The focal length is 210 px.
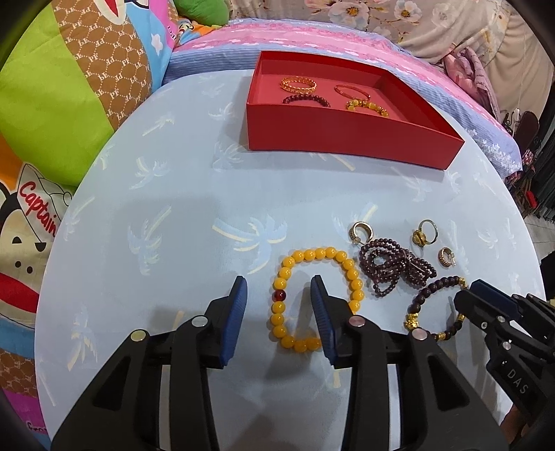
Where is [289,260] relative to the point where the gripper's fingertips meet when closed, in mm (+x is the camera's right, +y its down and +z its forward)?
(8, -13, 3)

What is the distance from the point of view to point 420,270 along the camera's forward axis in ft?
0.398

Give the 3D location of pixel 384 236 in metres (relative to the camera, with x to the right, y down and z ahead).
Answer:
(0.083, 0.008, 0.150)

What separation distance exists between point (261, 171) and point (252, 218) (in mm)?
48

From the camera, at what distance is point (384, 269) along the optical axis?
4.91 inches

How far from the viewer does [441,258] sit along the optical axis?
139 mm

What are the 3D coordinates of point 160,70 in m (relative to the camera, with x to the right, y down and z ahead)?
(-0.244, -0.324, 0.307)

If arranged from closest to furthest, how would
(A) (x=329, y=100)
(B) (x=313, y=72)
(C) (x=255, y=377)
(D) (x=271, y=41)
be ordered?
(C) (x=255, y=377)
(A) (x=329, y=100)
(B) (x=313, y=72)
(D) (x=271, y=41)

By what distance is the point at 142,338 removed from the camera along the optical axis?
0.062 metres

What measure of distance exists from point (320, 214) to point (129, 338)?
14.2 cm

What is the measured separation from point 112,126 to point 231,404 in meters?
0.354

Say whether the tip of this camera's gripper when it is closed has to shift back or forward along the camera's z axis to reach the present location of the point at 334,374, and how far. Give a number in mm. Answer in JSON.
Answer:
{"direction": "back", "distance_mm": 32}

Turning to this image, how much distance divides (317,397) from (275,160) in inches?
7.25

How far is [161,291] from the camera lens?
119mm

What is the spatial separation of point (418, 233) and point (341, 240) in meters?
0.071

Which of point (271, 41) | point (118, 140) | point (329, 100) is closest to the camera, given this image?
point (118, 140)

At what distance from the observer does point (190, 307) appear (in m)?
0.116

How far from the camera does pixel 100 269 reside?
0.395ft

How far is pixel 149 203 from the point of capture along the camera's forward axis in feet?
0.506

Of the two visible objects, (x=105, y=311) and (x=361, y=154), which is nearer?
(x=105, y=311)

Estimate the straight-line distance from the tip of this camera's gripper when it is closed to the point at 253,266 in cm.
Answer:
1.8

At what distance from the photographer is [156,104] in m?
0.254

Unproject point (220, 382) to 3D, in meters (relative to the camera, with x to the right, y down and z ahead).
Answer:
(-0.032, 0.089, 0.094)

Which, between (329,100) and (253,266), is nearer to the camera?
(253,266)

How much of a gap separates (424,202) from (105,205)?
1.000 feet

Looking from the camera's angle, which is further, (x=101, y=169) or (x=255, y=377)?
(x=101, y=169)

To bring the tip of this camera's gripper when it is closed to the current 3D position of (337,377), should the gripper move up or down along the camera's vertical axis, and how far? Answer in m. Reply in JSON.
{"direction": "down", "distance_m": 0.054}
